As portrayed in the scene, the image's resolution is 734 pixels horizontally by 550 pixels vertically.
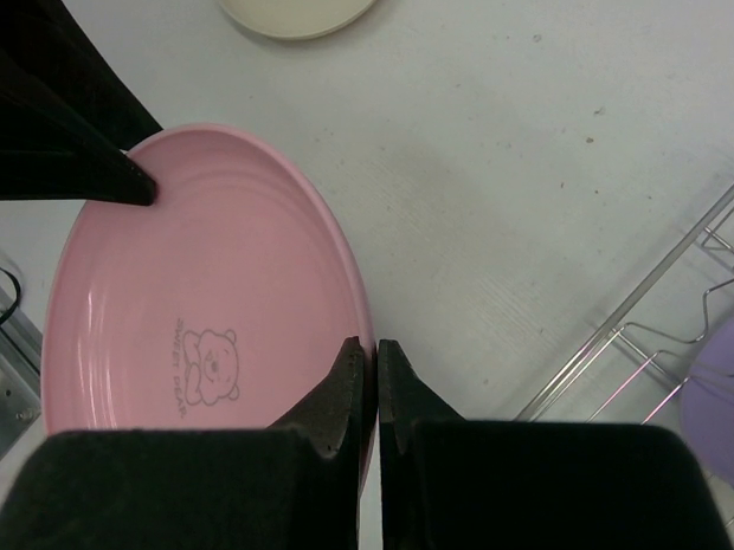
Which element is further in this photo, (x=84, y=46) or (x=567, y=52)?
(x=567, y=52)

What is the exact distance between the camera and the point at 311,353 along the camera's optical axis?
176 millimetres

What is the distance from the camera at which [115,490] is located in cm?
3.2

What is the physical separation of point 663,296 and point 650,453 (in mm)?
411

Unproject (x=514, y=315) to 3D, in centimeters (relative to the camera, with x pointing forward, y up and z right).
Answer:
(39.7, -3.5, 12.6)

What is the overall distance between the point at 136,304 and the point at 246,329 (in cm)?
7.1

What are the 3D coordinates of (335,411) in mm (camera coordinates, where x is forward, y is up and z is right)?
(87, -25, -6)

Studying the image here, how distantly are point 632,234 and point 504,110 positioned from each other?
15.5 cm

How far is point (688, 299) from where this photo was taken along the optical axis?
37.3cm

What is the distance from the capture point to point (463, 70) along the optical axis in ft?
1.40

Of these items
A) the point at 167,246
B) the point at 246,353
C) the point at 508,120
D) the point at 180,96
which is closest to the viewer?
the point at 246,353

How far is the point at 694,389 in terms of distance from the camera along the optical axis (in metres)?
0.35

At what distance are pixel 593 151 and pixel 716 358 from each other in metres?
0.19

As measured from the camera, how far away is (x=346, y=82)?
0.45 meters

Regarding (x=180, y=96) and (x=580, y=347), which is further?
(x=180, y=96)

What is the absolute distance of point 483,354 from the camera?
15.66 inches

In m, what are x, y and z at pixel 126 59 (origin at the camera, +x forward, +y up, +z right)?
(0.493, 0.228, -0.255)

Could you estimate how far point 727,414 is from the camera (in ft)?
1.07

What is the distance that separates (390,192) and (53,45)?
27.7 centimetres

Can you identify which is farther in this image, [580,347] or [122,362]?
[580,347]

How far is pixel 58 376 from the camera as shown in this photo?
0.22 meters

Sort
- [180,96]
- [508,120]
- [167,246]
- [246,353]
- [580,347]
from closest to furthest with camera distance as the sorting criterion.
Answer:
[246,353] < [167,246] < [580,347] < [508,120] < [180,96]

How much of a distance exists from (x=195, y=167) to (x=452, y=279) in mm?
258
